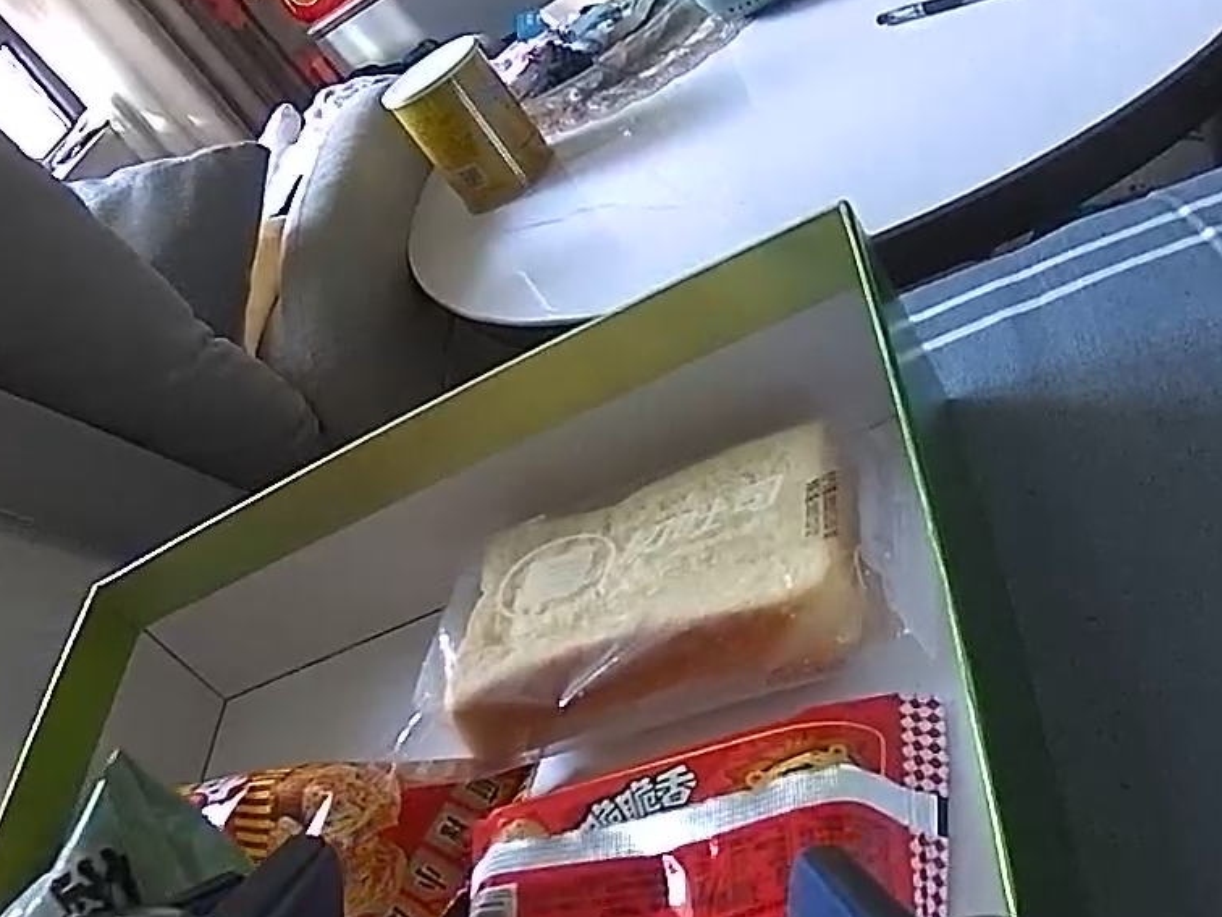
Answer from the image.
[INFO] object length the bread: 4.1 in
[INFO] farther object (the green box at (277, 636) | the red snack bag at (653, 914)): The green box
